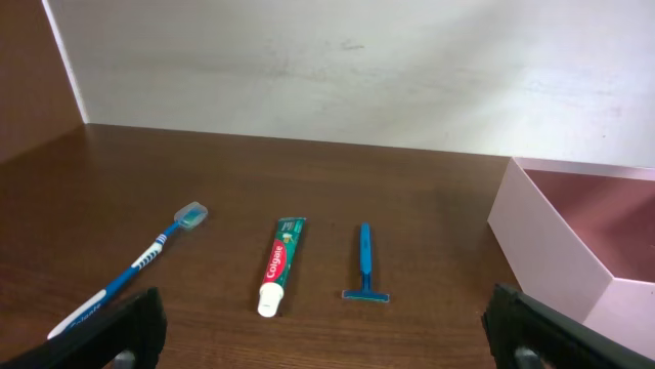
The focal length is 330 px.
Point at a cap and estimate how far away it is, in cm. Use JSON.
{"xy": [271, 292], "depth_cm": 28.6}
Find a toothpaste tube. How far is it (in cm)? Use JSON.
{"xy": [290, 224], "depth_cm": 38.0}
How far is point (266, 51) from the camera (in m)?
0.558
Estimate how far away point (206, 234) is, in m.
0.379
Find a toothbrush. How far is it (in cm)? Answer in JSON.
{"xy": [191, 214], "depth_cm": 39.1}
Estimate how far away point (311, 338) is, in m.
0.272
